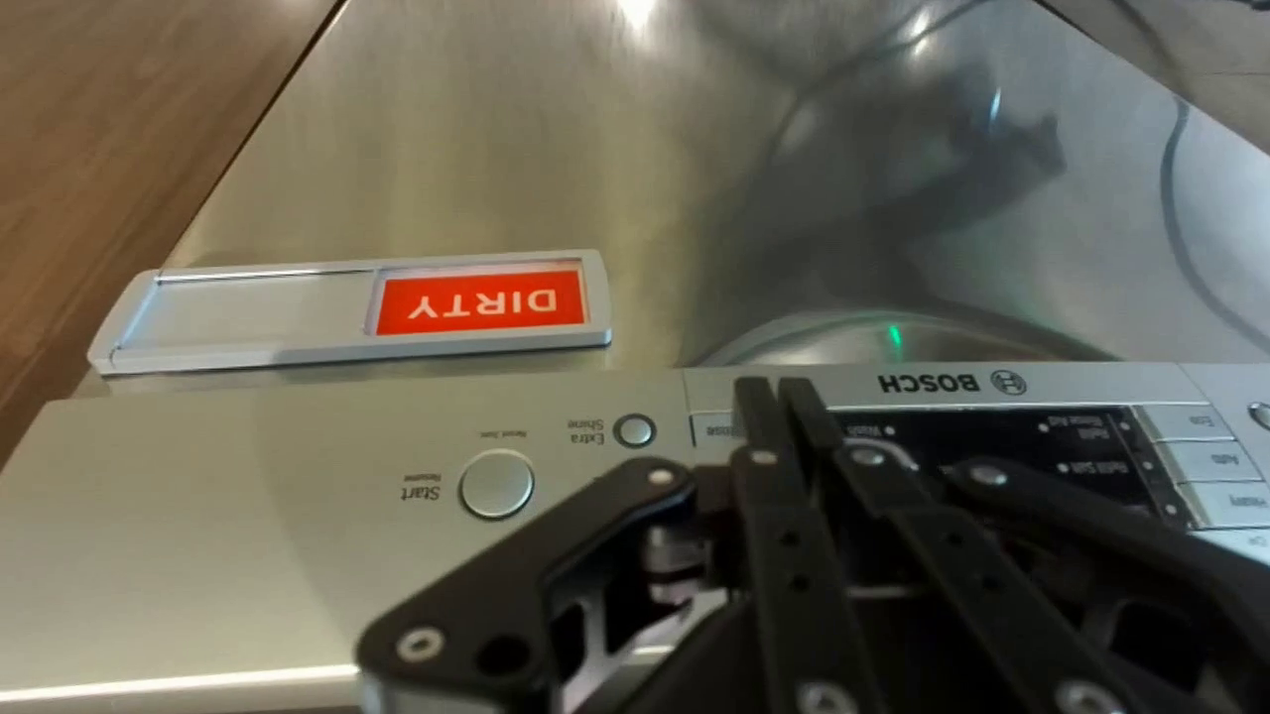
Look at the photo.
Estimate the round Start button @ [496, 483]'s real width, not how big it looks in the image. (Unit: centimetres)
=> 2.1 centimetres
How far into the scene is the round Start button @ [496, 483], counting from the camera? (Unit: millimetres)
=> 207 millimetres
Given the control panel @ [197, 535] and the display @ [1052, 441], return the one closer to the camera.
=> the control panel
